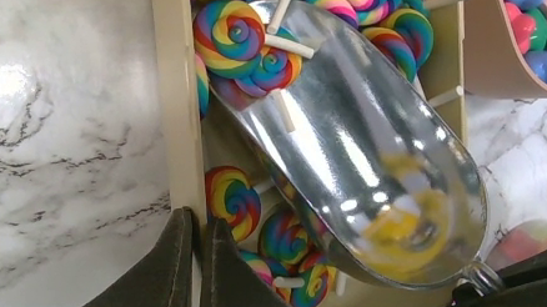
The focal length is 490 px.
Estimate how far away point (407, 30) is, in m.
0.16
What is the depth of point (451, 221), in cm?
15.2
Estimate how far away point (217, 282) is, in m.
0.09
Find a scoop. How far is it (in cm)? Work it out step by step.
Location: (380, 181)
Endpoints: (301, 220), (435, 113)
Apparent size = √((435 − 301)² + (220 − 113)²) = 171 px
True size ≈ 5.3 cm
Depth = focal length × true size ÷ apparent size = 490 × 5.3 ÷ 171 = 15.2 cm
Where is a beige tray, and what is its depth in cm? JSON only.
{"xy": [191, 154], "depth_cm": 13.7}
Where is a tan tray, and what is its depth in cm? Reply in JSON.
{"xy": [496, 70], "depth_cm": 19.1}
